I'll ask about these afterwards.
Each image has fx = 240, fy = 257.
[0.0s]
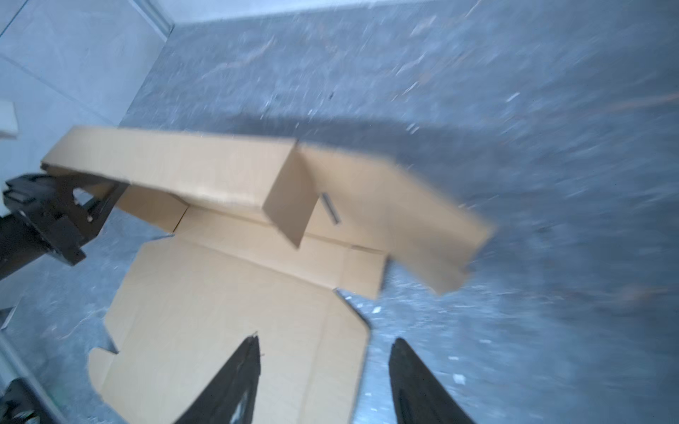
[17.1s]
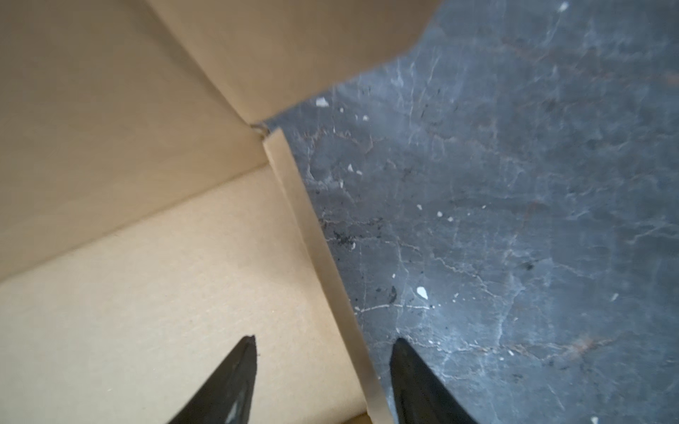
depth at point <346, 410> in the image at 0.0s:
22.9cm.
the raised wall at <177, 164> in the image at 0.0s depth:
16.4cm.
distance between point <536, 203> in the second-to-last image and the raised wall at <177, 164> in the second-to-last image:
31.6cm.
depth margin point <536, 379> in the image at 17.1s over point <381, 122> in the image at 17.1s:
2.5cm.
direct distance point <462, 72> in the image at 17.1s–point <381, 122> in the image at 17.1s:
5.4cm.
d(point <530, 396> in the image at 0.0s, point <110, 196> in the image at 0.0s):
45.0cm.
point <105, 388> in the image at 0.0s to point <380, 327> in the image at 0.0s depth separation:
8.4cm.
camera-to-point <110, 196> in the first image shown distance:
27.3cm.
